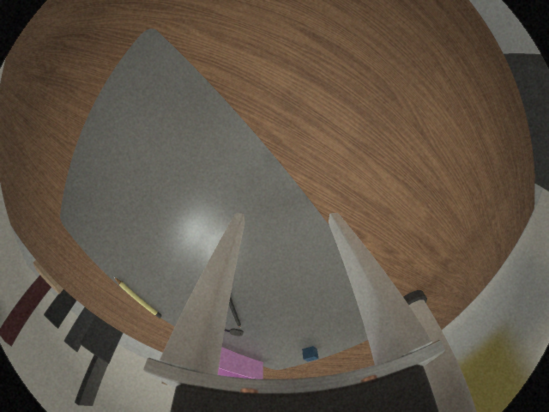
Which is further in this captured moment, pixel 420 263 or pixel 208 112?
pixel 420 263

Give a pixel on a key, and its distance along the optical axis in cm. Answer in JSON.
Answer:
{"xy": [235, 331], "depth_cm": 30.4}

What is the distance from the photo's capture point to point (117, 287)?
0.885 ft

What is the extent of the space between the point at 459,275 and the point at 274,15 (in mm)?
584

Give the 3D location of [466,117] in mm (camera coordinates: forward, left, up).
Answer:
(142, -257, 119)

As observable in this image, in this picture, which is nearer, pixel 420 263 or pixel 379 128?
pixel 379 128

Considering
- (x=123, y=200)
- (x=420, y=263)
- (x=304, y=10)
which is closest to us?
(x=304, y=10)

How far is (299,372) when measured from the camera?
457 millimetres

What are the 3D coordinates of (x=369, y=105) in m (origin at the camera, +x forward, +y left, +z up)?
(0.150, -0.091, 0.097)

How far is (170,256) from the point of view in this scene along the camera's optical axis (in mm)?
225

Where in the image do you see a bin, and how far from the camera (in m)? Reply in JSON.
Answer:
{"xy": [239, 366], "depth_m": 0.340}

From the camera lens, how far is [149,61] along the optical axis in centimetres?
12.4

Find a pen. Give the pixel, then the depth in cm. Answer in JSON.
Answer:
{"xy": [137, 298], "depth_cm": 26.7}

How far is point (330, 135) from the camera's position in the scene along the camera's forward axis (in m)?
0.165

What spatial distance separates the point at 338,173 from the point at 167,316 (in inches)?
15.53

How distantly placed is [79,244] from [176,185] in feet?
0.959

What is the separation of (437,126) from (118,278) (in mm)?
546

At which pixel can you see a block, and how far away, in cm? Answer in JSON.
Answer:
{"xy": [310, 354], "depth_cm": 33.3}

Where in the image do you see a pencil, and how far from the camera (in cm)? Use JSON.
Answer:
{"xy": [234, 312], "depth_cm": 26.7}

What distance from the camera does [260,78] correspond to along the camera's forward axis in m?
0.142

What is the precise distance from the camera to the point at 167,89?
5.51 inches

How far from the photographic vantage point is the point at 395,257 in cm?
23.3
